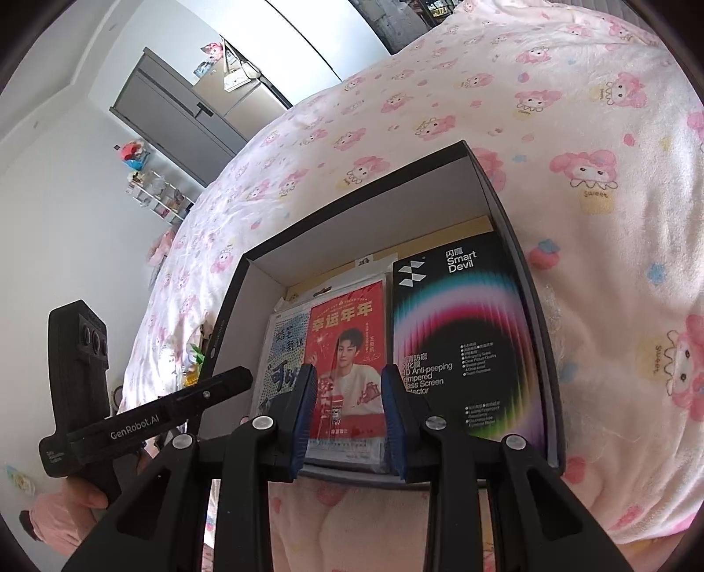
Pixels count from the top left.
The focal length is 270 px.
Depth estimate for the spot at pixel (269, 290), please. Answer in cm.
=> That's 36.2 cm.
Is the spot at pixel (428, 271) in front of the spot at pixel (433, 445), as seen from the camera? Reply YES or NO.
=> NO
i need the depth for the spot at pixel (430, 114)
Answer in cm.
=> Depth: 41.0 cm.
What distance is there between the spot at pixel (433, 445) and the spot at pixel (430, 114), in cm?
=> I'd say 53.9 cm.
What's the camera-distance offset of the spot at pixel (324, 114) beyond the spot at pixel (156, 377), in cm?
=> The spot at pixel (324, 114) is 20.2 cm farther back.
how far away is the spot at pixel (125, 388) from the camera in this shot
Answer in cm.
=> The camera is 70.8 cm from the spot at pixel (125, 388).
